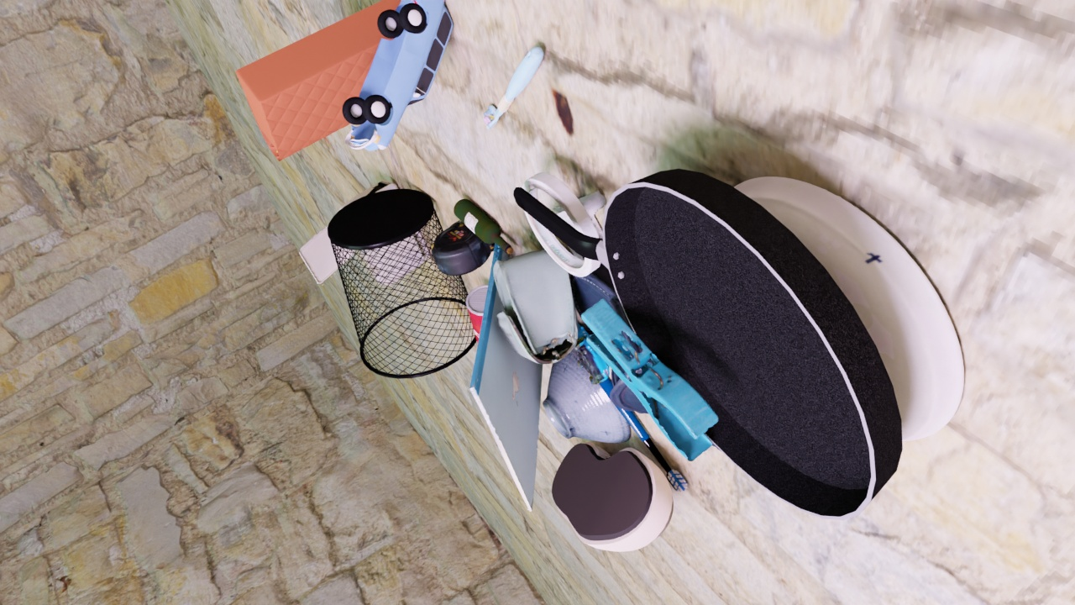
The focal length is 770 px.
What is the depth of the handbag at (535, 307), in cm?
74.0
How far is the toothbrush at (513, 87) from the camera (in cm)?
63.2
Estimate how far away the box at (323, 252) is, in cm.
115.5
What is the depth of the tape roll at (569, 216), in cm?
63.6
